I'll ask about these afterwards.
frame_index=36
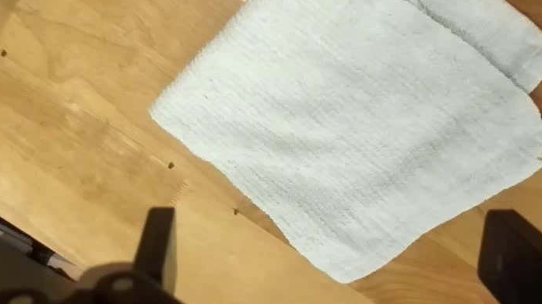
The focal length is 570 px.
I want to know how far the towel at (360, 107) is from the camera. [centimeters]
41.4 centimetres

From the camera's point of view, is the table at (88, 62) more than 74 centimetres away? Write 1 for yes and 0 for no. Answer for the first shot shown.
0

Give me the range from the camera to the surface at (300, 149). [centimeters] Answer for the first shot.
43.5 centimetres

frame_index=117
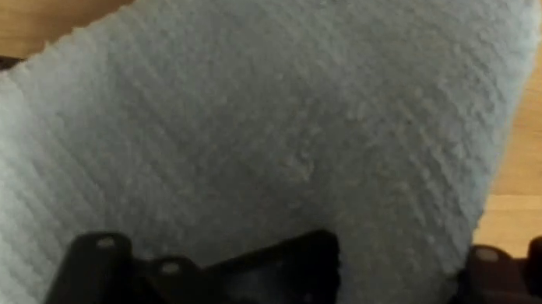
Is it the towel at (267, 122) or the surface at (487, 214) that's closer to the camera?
the towel at (267, 122)

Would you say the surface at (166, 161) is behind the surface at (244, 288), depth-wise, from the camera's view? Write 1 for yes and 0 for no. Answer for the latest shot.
1

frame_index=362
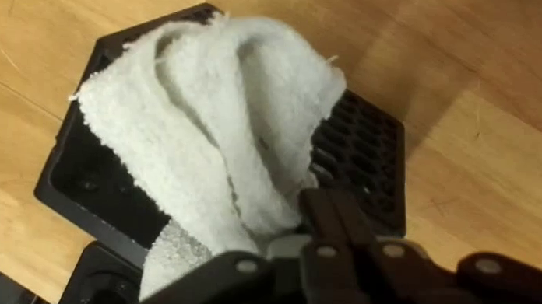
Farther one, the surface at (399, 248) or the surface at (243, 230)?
the surface at (243, 230)

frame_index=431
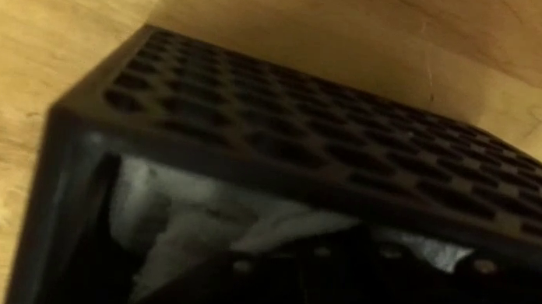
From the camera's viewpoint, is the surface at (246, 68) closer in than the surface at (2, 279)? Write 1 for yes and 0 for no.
1

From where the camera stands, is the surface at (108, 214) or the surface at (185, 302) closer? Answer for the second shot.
the surface at (185, 302)

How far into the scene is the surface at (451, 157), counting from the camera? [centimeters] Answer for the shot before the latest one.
33.0 centimetres

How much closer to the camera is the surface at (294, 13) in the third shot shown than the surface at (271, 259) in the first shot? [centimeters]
16.1 centimetres

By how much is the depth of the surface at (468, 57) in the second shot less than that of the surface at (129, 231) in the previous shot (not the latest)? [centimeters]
9.2 centimetres

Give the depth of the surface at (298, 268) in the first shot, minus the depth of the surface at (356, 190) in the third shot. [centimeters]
26.3 centimetres

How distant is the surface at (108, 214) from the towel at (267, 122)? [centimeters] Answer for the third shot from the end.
4.6 centimetres

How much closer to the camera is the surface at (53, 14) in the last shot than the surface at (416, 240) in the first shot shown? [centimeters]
25.8 centimetres

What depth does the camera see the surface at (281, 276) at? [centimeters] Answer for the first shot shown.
48.8 centimetres

